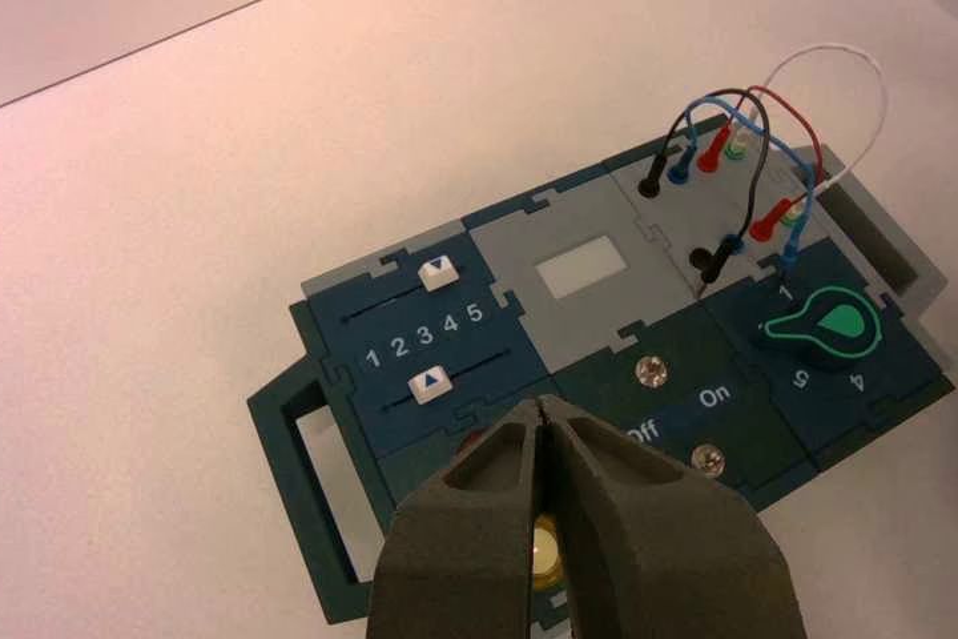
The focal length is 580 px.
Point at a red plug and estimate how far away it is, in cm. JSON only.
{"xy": [708, 160], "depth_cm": 36.5}
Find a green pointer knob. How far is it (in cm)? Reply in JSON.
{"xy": [833, 322], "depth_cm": 30.5}
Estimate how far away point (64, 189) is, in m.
0.443
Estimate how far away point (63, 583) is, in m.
0.335
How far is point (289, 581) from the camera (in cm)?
34.1
